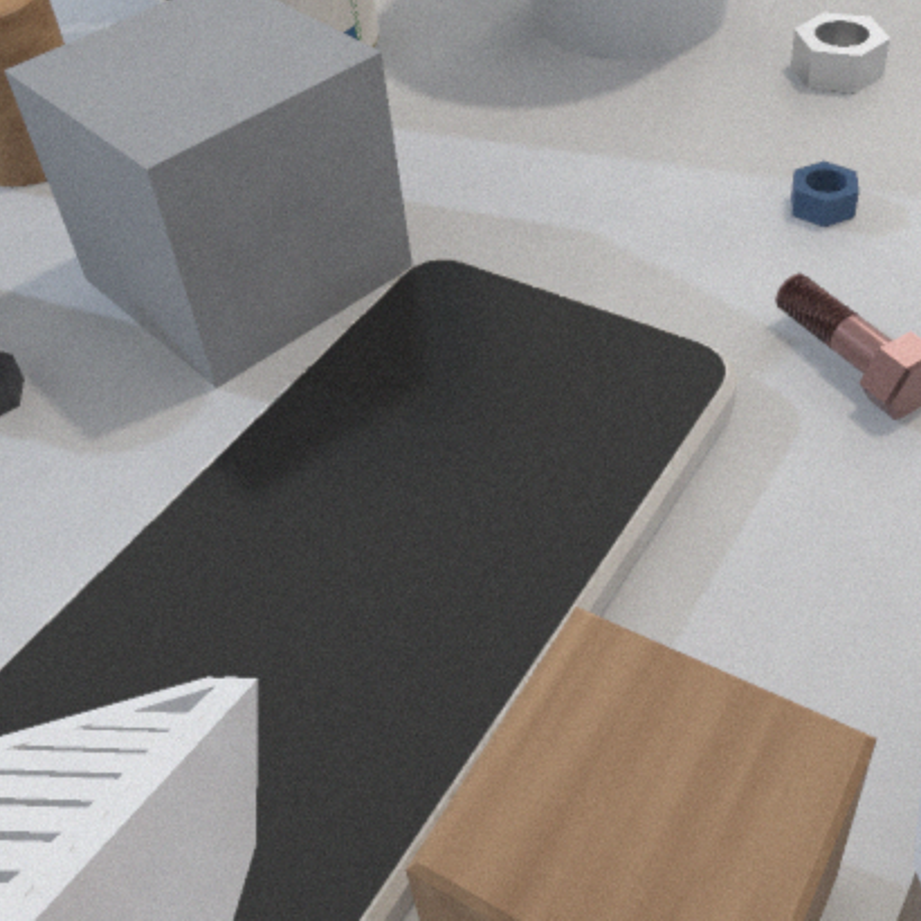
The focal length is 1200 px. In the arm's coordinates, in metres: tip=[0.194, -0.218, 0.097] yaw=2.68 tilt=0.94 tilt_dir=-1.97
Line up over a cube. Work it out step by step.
Cube: at (645, 796)
Going straight down, the gripper lands at: (591, 832)
Gap right in the picture ≈ 0.006 m
Gap up in the picture ≈ 0.004 m
Picture right, in the arm's axes = (cos(yaw), sin(yaw)) = (cos(2.68), sin(2.68)) = (-0.895, 0.445)
Picture up, in the arm's axes = (-sin(yaw), cos(yaw)) = (-0.445, -0.895)
Move = gap right * picture right + gap up * picture up = 0.006 * (-0.895, 0.445) + 0.004 * (-0.445, -0.895) = (-0.007, -0.001) m
Target = tip + move = (0.194, -0.218) + (-0.007, -0.001) = (0.187, -0.219) m
Length of the move = sqrt((-0.007)^2 + (-0.001)^2) = 0.007 m
Already lined up (within 0.02 m)? 0.007 < 0.02, so yes
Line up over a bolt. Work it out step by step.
Bolt: at (868, 351)
Going straight down, the gripper lands at: (591, 832)
Gap right in the picture ≈ 0.051 m
Gap up in the picture ≈ 0.099 m
Picture right, in the arm's axes = (cos(yaw), sin(yaw)) = (cos(2.68), sin(2.68)) = (-0.895, 0.445)
Picture up, in the arm's axes = (-sin(yaw), cos(yaw)) = (-0.445, -0.895)
Move = gap right * picture right + gap up * picture up = 0.051 * (-0.895, 0.445) + 0.099 * (-0.445, -0.895) = (-0.090, -0.066) m
Target = tip + move = (0.194, -0.218) + (-0.090, -0.066) = (0.104, -0.284) m
Length of the move = sqrt((-0.090)^2 + (-0.066)^2) = 0.112 m
Already lined up (within 0.02 m)? 0.112 >= 0.02, so no
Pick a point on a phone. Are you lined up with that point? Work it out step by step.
Phone: at (385, 564)
Going straight down, the gripper lands at: (591, 832)
Gap right in the picture ≈ -0.029 m
Gap up in the picture ≈ 0.057 m
Picture right, in the arm's axes = (cos(yaw), sin(yaw)) = (cos(2.68), sin(2.68)) = (-0.895, 0.445)
Picture up, in the arm's axes = (-sin(yaw), cos(yaw)) = (-0.445, -0.895)
Move = gap right * picture right + gap up * picture up = -0.029 * (-0.895, 0.445) + 0.057 * (-0.445, -0.895) = (0.001, -0.064) m
Target = tip + move = (0.194, -0.218) + (0.001, -0.064) = (0.195, -0.282) m
Length of the move = sqrt(0.001^2 + (-0.064)^2) = 0.064 m
Lined up (within 0.02 m)? 0.064 >= 0.02, so no
